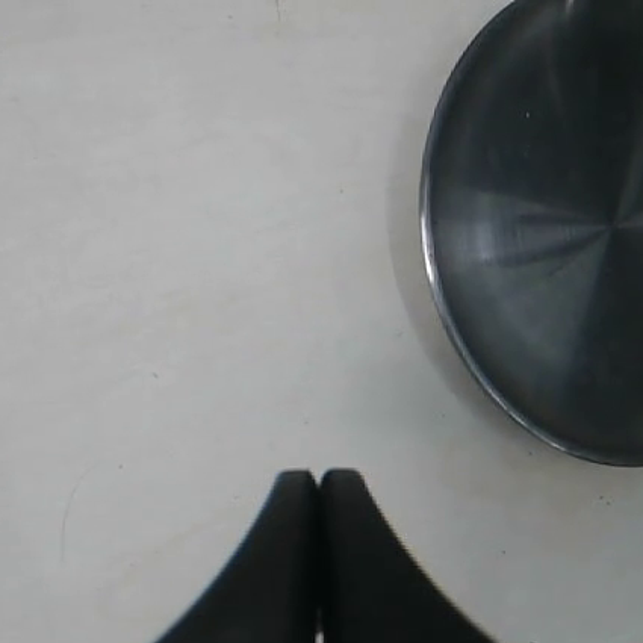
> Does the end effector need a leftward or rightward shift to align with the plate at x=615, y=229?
right
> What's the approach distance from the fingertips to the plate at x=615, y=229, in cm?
21.4 cm
